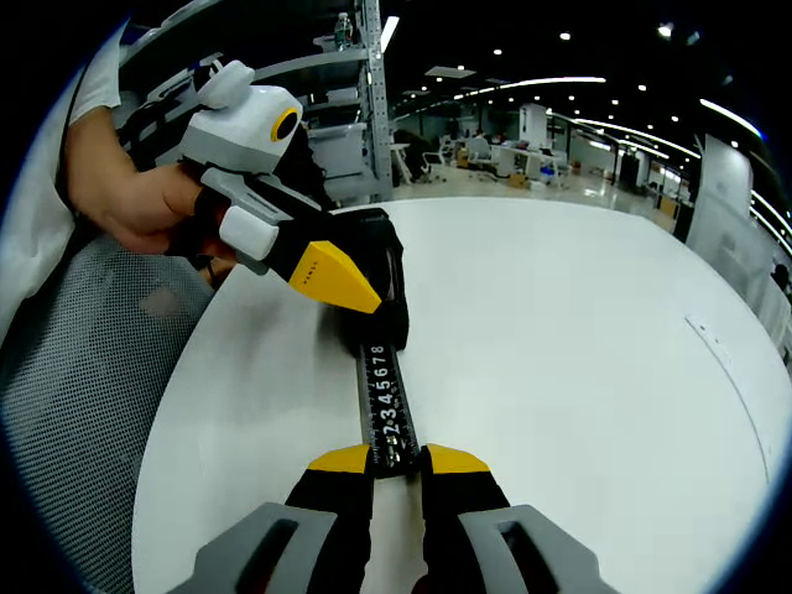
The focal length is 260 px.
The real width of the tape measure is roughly 0.025 m.
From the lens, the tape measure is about 0.113 m away.
